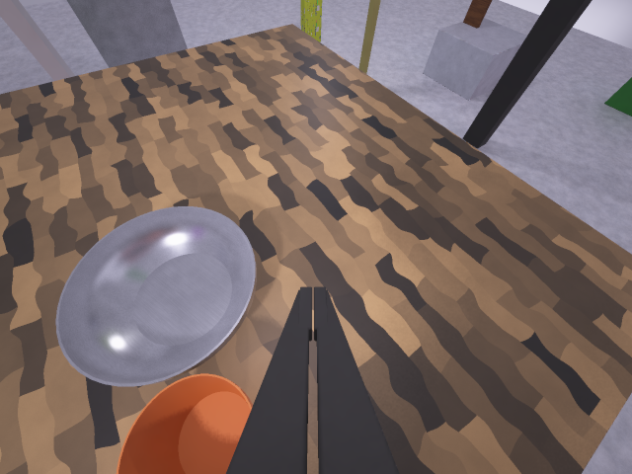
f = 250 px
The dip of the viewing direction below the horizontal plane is 59 deg.
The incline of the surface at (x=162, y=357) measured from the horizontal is 36 deg.
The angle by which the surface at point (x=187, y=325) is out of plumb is 90 deg.
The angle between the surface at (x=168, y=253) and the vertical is 59 deg.
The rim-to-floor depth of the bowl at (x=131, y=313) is 56 mm.
